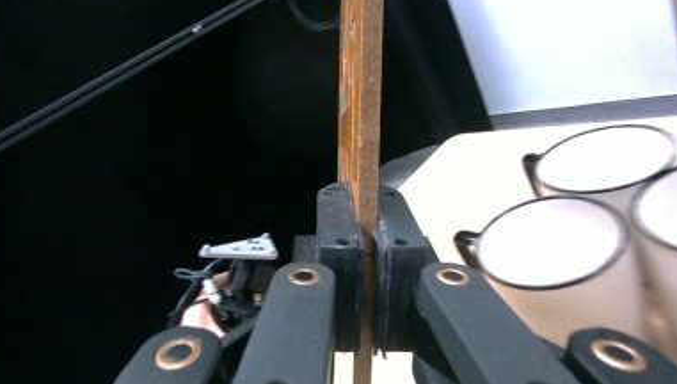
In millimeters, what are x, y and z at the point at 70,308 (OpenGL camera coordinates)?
(-771, -335, -1072)

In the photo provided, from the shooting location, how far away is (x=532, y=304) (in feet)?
0.765

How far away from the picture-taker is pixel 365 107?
0.259 feet

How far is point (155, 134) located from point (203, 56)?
0.981ft

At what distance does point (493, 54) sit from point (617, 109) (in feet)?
1.679

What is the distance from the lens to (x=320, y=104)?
1529 millimetres

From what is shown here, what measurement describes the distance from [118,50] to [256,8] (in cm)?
49.1

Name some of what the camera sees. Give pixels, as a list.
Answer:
- board (361, 111)

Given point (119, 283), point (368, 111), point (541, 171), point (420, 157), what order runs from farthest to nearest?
point (420, 157)
point (119, 283)
point (541, 171)
point (368, 111)

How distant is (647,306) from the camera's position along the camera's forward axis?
0.807 feet

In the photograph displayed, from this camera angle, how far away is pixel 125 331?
1.159 metres

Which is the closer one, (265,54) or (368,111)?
(368,111)

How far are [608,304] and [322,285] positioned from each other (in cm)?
22.6

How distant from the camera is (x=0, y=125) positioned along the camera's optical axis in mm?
941

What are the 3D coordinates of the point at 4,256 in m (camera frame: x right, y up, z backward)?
(-0.883, -0.172, -0.979)

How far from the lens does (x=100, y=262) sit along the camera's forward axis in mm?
1107

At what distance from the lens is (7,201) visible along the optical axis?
3.176 feet

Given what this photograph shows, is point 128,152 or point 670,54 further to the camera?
point 670,54
